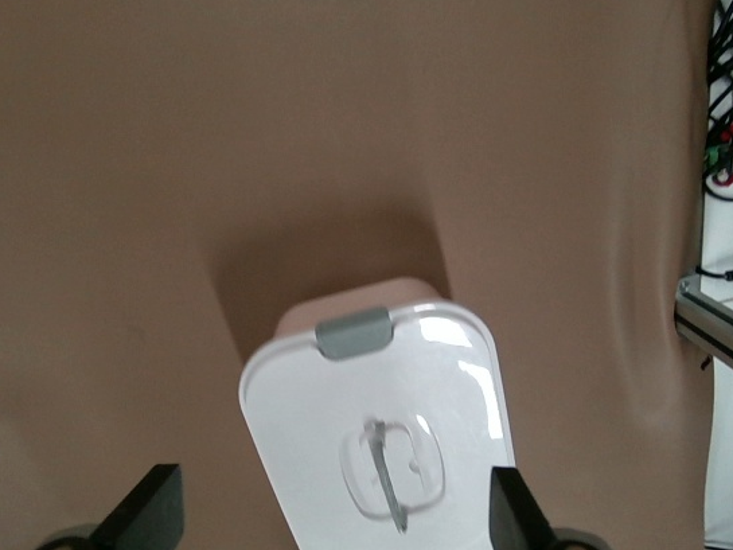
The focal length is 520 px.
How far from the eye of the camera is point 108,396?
2.030 ft

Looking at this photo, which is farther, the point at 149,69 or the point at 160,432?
the point at 160,432

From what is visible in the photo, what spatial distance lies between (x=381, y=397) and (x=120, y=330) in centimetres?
32.1

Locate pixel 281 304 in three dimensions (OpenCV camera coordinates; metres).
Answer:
(-0.097, 0.034, 0.598)

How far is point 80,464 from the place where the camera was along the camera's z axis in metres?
0.649

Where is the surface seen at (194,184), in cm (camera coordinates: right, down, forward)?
(-17.8, -9.3, 54.3)

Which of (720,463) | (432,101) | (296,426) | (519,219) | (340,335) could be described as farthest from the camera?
(720,463)

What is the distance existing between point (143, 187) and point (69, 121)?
0.291ft

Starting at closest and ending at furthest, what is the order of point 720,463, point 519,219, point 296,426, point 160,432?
1. point 296,426
2. point 519,219
3. point 160,432
4. point 720,463

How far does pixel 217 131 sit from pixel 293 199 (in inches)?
3.99

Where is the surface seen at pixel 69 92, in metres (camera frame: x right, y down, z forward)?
(-0.284, -0.175, 0.503)

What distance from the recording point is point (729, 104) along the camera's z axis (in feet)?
1.875

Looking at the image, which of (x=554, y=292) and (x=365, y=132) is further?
(x=554, y=292)

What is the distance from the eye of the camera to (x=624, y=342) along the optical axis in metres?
0.655

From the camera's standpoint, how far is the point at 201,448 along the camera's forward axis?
0.656 meters

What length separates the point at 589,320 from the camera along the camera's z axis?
64.0 cm

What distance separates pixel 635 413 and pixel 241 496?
0.547 m

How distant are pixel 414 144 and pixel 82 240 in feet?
1.196

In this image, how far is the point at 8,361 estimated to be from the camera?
592 millimetres

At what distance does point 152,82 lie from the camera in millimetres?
507

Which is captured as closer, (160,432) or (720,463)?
(160,432)

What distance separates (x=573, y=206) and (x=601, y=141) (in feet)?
0.240

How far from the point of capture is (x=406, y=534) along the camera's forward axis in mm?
537
